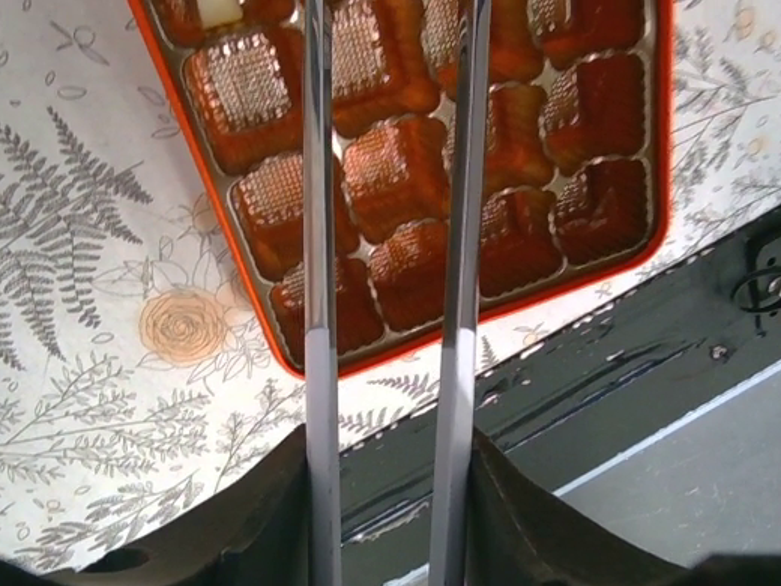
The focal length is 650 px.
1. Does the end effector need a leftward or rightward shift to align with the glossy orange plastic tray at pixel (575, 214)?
right
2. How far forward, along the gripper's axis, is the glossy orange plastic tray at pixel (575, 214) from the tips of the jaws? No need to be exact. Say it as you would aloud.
sixteen centimetres
